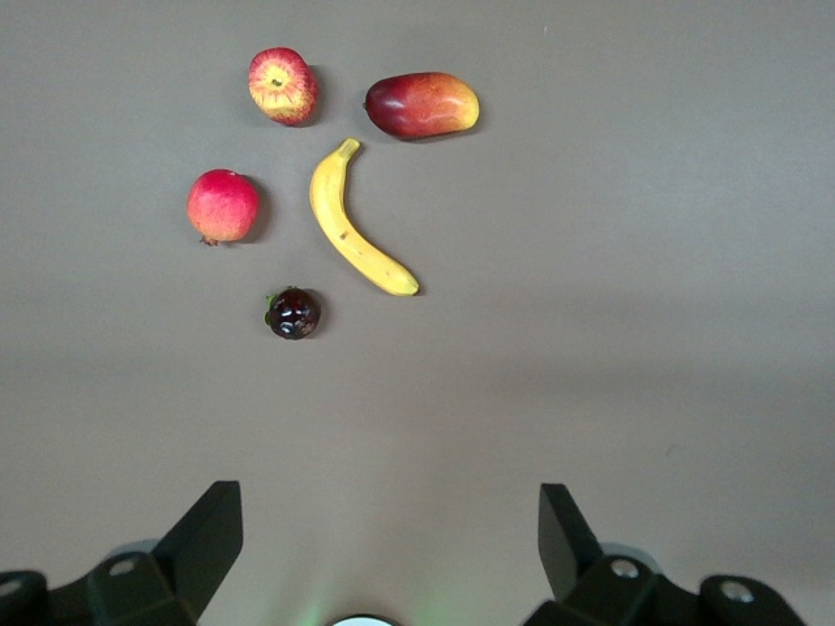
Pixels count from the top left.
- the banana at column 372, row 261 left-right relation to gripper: Left
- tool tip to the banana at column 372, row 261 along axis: 42 centimeters
